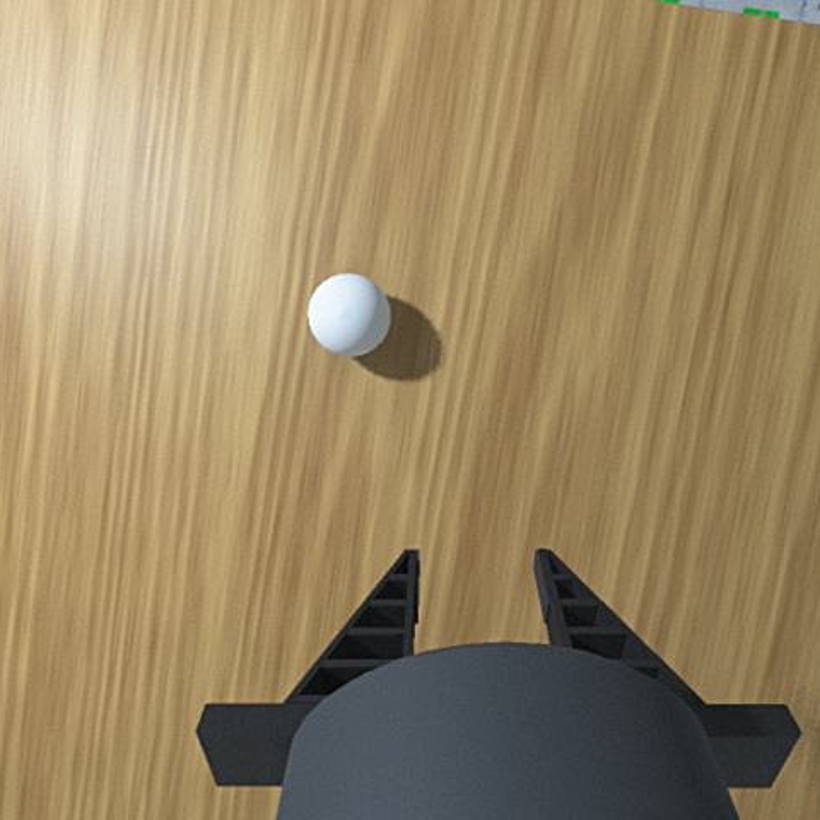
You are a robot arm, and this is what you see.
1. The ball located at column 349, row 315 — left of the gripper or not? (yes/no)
yes
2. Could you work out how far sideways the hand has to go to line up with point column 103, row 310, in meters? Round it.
left by 0.19 m
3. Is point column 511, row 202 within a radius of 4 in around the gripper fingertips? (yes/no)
no
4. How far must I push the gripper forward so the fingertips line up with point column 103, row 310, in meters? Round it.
0.18 m
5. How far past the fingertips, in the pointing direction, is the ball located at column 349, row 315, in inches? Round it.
6 in
